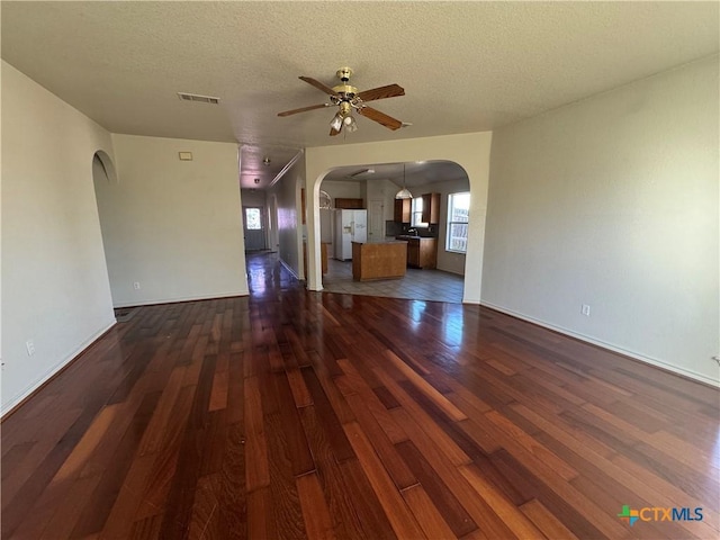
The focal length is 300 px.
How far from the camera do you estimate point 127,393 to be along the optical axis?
2305mm

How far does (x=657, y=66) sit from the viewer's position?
8.09 ft

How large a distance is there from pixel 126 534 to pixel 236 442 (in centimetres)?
59

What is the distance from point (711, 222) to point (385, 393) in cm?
291

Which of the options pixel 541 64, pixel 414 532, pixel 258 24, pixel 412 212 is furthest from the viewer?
pixel 412 212

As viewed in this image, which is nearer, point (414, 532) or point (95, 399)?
point (414, 532)

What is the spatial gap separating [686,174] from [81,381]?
5.32m

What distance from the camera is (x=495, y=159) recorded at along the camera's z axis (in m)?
4.31

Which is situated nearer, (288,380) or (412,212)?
(288,380)

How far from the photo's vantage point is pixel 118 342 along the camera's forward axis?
10.7 feet

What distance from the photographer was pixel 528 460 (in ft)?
5.42

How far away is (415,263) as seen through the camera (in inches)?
331

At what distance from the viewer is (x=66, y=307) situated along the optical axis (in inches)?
112

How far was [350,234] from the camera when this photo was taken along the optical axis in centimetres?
957

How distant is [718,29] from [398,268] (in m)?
5.38

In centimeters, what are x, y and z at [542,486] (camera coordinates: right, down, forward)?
(92, 109, 149)

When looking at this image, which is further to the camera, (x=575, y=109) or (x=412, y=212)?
(x=412, y=212)

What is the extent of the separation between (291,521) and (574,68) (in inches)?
146

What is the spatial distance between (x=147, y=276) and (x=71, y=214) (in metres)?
1.83

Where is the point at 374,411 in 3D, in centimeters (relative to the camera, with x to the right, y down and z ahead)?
(10, 99, 208)

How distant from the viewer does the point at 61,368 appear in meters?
2.65

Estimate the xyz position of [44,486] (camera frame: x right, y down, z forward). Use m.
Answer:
(-1.58, 1.09, 1.49)

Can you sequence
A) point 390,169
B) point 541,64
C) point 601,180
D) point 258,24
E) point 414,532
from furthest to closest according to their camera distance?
point 390,169
point 601,180
point 541,64
point 258,24
point 414,532
